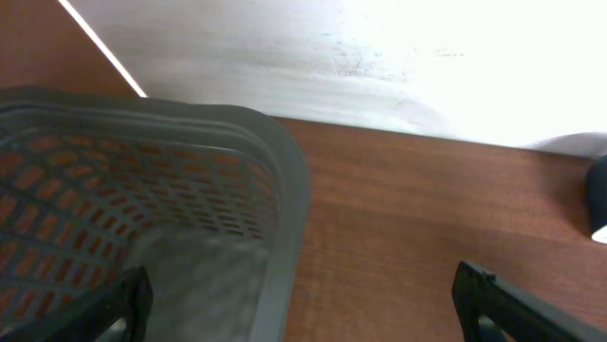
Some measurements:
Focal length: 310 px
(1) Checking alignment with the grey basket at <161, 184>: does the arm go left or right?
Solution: Left
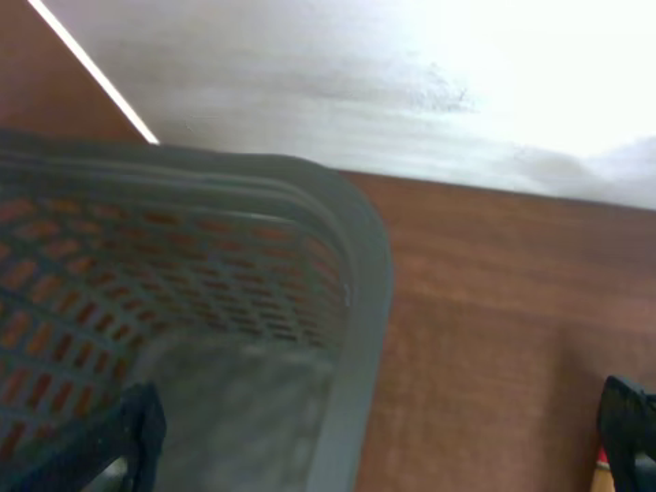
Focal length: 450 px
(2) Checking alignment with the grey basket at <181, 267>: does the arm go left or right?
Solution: Left
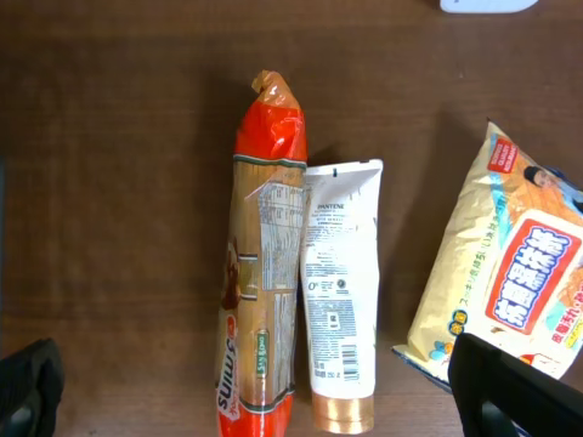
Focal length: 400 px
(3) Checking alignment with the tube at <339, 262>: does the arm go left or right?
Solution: Right
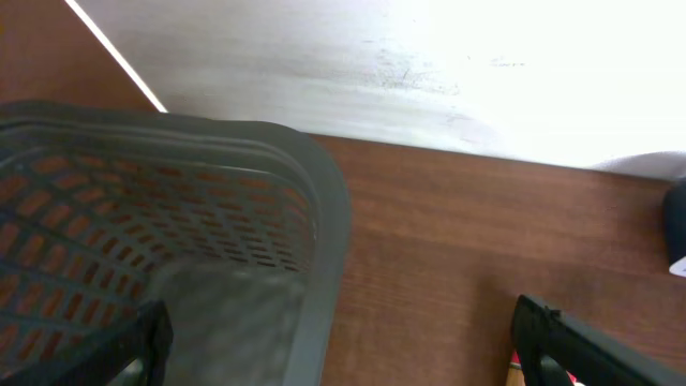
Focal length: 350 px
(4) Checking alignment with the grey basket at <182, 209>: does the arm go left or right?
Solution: Left
